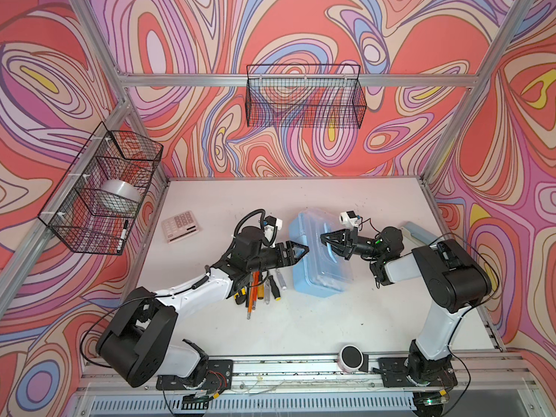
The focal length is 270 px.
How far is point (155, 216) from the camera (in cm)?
116.0
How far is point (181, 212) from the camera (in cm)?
109.9
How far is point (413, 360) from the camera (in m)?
0.67
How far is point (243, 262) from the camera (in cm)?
67.0
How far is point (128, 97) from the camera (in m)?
0.95
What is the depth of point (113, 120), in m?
0.88
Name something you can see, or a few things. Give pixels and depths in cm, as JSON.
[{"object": "white tape roll", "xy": [122, 198], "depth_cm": 71.3}, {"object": "round black white knob", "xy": [350, 359], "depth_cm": 72.7}]
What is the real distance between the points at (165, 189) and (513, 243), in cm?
130.3
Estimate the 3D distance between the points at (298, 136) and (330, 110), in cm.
16.2
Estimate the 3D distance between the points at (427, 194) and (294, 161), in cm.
61.4
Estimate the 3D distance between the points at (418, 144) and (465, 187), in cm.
25.8
